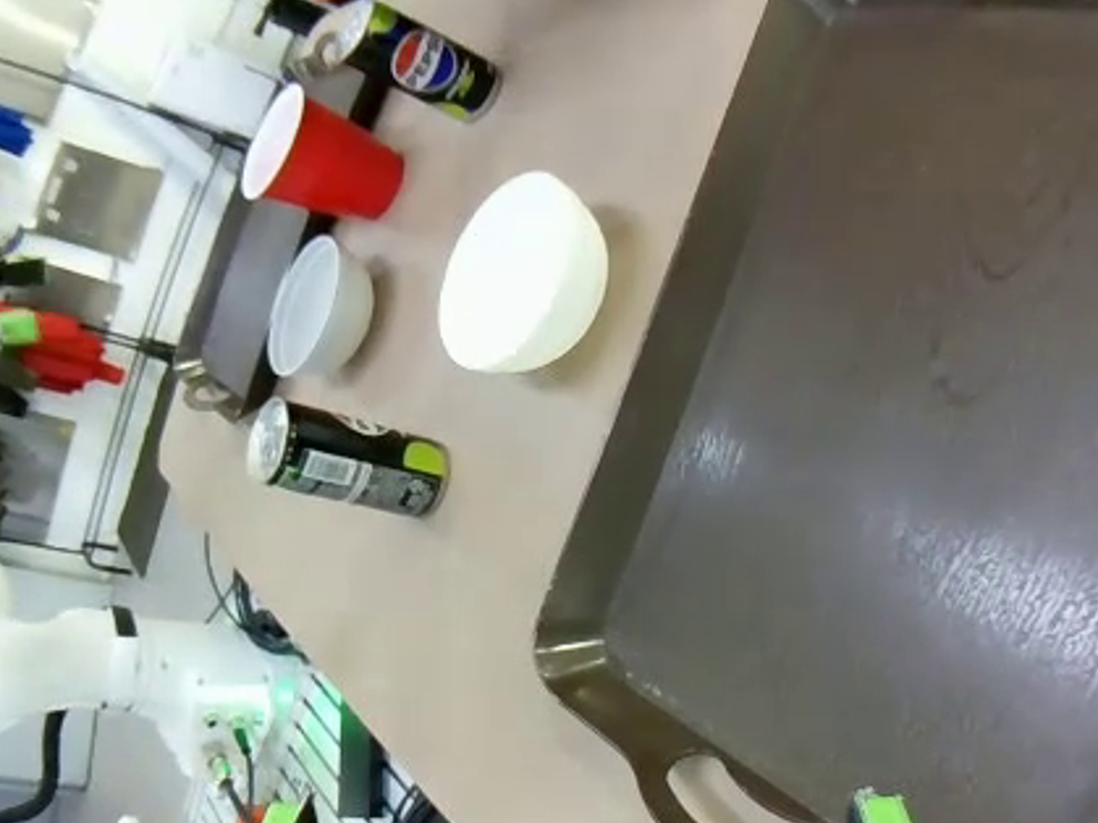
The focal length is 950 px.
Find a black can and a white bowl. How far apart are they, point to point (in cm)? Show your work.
Black can: pixel (305, 449), depth ≈ 52.3 cm
White bowl: pixel (525, 276), depth ≈ 47.7 cm
Difference across the image ≈ 15.2 cm
Depth difference = 52.3 - 47.7 = 4.6 cm
Total distance = √(difference across the image² + depth difference²) = √(15.2² + 4.6²) = 15.9 cm
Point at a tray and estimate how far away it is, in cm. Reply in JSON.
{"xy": [915, 538], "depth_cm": 33.9}
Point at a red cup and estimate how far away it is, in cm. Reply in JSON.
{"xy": [310, 158], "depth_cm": 66.6}
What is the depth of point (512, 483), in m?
0.54
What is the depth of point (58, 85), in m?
3.44
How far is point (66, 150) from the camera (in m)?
3.60
